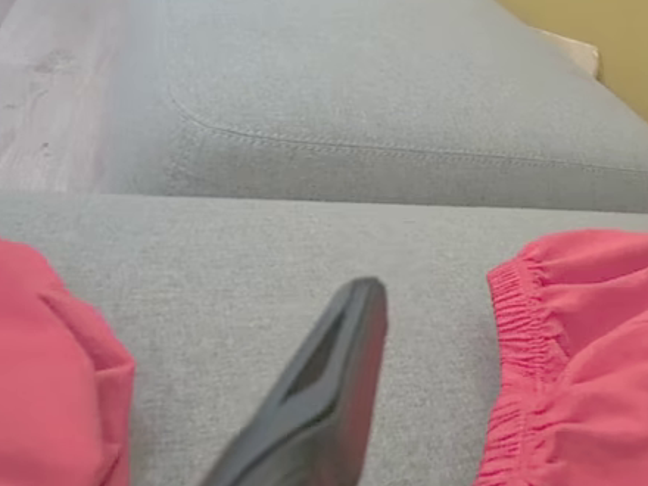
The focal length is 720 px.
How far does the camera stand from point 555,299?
27.5 cm

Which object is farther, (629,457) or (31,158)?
(31,158)

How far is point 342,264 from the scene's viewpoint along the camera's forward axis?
362 mm

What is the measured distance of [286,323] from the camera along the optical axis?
31.2cm

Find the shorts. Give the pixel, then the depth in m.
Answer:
[611,469], 0.199 m

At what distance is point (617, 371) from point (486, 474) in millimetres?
57

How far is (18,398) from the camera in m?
0.21

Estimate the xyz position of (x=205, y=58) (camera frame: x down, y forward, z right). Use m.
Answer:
(-0.162, 0.680, -0.099)

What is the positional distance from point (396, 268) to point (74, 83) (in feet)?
3.94

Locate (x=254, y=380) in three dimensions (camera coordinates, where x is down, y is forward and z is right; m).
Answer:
(0.050, 0.280, -0.024)

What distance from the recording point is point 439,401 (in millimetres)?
279

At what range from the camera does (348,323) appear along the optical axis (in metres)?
0.10

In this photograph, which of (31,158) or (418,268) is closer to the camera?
(418,268)

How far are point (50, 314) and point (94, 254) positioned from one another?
108 millimetres

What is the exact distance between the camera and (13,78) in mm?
1413

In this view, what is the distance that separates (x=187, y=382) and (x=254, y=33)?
0.51 meters

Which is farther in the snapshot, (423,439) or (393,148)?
(393,148)

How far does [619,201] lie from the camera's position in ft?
2.22
